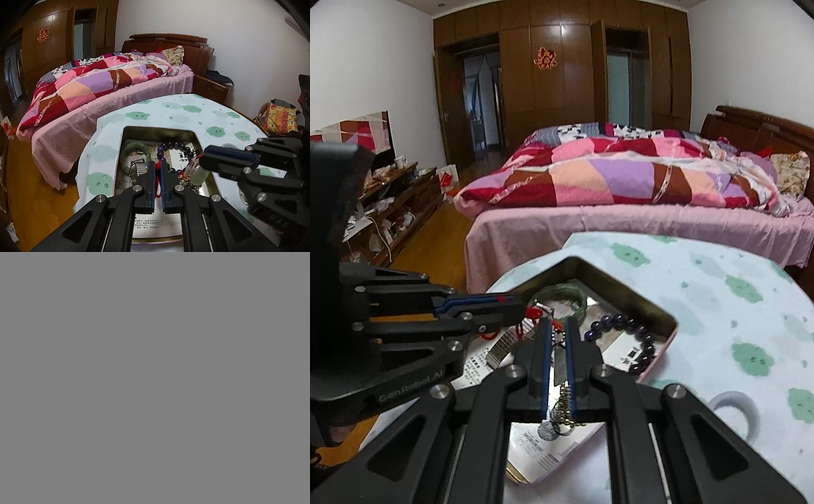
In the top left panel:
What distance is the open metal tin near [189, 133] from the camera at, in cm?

24.5 centimeters

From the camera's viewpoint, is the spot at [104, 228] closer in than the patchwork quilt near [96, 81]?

Yep

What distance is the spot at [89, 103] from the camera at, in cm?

65.4 centimeters

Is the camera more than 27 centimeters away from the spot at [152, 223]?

Nope

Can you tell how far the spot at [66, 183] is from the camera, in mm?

676 millimeters

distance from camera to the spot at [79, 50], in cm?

234.7 centimeters

